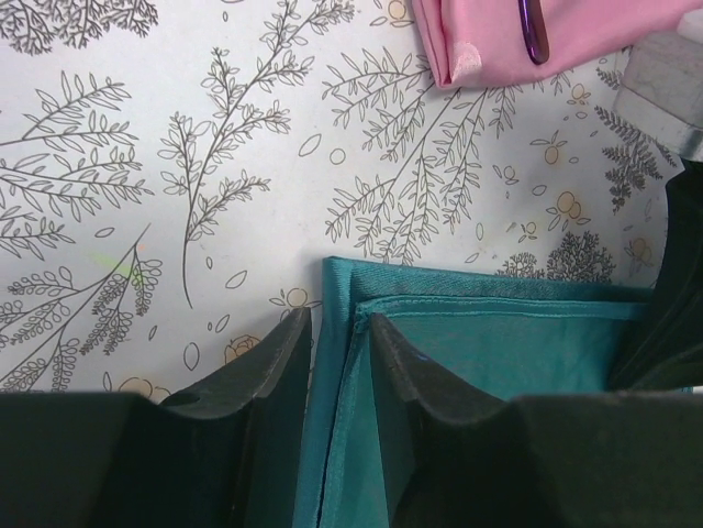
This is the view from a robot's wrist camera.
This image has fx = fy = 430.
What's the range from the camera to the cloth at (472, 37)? Roughly 6.2 inches
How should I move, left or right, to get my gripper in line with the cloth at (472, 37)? Right
